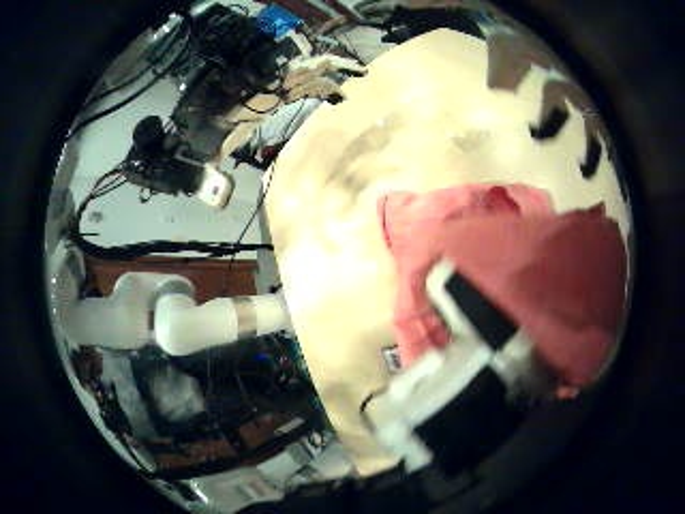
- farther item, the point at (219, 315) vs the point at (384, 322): point at (219, 315)
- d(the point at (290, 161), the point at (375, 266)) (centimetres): 36.0
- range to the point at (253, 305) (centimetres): 30.8
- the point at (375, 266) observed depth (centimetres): 22.1
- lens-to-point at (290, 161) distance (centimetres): 38.7
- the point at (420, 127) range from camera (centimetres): 18.0
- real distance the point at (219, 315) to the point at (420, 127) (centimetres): 45.7
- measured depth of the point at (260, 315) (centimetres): 30.4
